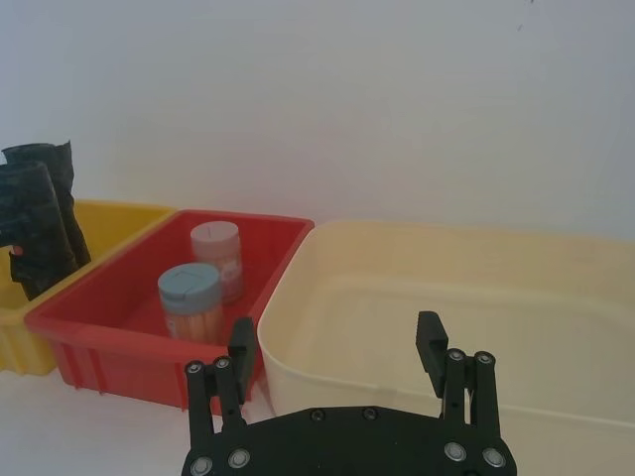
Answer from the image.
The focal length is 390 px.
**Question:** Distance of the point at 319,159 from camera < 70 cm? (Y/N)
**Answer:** Y

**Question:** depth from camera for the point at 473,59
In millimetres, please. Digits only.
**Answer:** 408

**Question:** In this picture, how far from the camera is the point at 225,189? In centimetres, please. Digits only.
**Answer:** 54.8

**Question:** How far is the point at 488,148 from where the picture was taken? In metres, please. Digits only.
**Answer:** 0.446

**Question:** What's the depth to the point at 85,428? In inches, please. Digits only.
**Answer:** 11.4

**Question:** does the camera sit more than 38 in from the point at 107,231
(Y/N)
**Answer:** N

